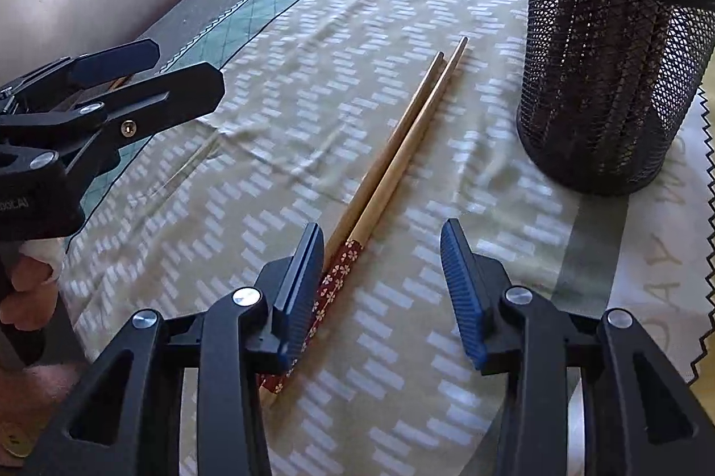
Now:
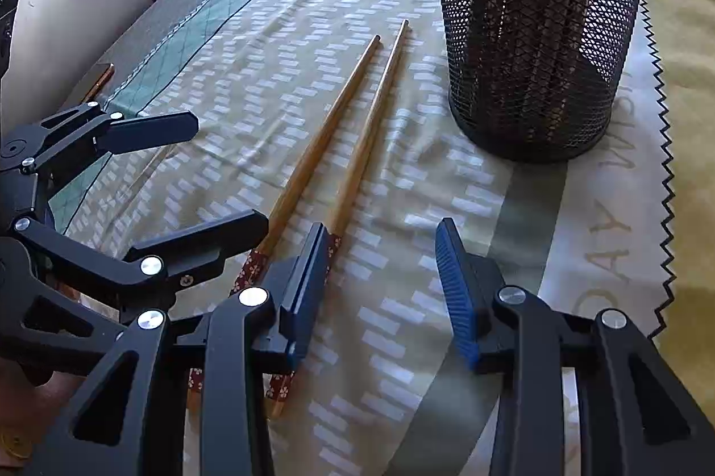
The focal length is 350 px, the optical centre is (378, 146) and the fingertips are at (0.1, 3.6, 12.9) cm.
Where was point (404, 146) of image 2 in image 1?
[475, 170]
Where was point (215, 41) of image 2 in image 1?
[260, 40]
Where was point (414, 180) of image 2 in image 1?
[485, 205]
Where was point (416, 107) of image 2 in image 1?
[485, 130]
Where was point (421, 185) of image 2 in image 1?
[492, 211]
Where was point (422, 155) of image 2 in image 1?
[493, 181]
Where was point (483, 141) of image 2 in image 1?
[552, 170]
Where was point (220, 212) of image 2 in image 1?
[272, 223]
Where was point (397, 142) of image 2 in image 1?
[468, 165]
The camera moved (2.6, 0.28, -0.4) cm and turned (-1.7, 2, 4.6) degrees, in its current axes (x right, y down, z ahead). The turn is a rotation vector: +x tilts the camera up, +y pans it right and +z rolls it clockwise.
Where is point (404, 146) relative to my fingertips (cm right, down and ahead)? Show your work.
Same point in image 1: (475, 170)
Lens distortion: small
Corrected for the turn = (475, 170) rotated by (1.7, -2, -4.6) degrees = (463, 152)
Shift in x = 463 - 404 = 59 px
Pixels from centre = 463 - 378 = 85 px
Depth = (focal length * move right - pixels from centre * move ahead) / shift = (350 * 2.6 - 85 * (-0.4)) / 59 = (910 - (-34)) / 59 = 944 / 59 = 16.0 cm
Right of the camera = (x - centre x) * depth / focal length = (404 - 378) * 16.0 / 350 = 1.2 cm
Down from the camera = (y - centre y) * depth / focal length = (146 - 146) * 16.0 / 350 = 0.0 cm
From the fingertips = (right, down, depth) - fingertips = (1.2, 0.0, 16.0) - (0.1, 3.6, 12.9) = (1.1, -3.6, 3.1) cm
Between the fingers? no
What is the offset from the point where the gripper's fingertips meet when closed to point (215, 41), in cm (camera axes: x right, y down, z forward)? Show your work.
Same point in image 1: (260, 40)
Lens distortion: too large to triangulate
Estimated depth ≈ 27.2 cm
Right of the camera ≈ -14.3 cm
Down from the camera ≈ -9.1 cm
From the fingertips = (right, down, depth) - fingertips = (-14.3, -9.1, 27.2) - (0.1, 3.6, 12.9) = (-14.4, -12.7, 14.3) cm
Between the fingers? no
